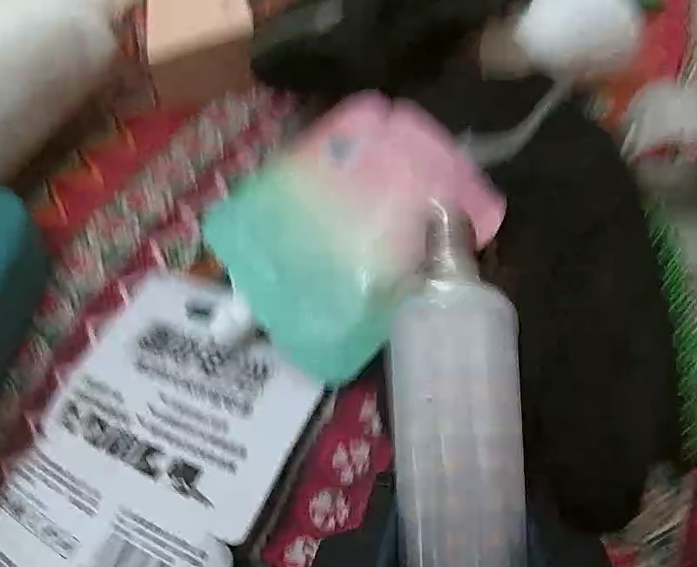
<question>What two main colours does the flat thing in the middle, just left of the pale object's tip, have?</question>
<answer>Pink and green</answer>
<question>what is distance of the metal screw cap located at (447,241) to the camera
In millimeters, please. No need to be exact. Number only.</question>
<answer>125</answer>
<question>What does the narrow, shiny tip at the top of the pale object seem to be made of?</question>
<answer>Silvery metal</answer>
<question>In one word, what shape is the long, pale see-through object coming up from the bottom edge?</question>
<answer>Cylindrical</answer>
